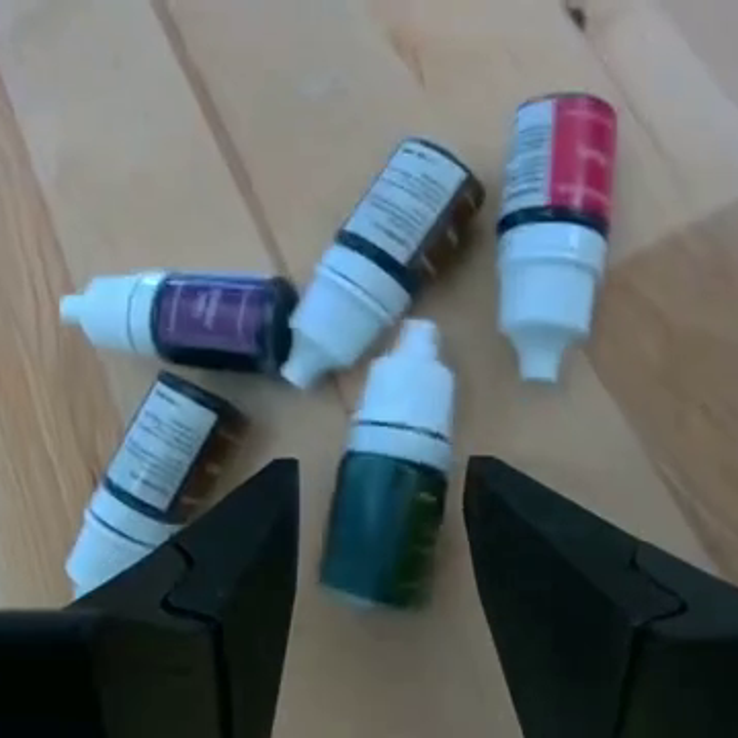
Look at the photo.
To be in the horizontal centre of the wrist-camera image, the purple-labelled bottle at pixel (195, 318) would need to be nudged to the right.
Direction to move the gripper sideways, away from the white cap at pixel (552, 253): left.
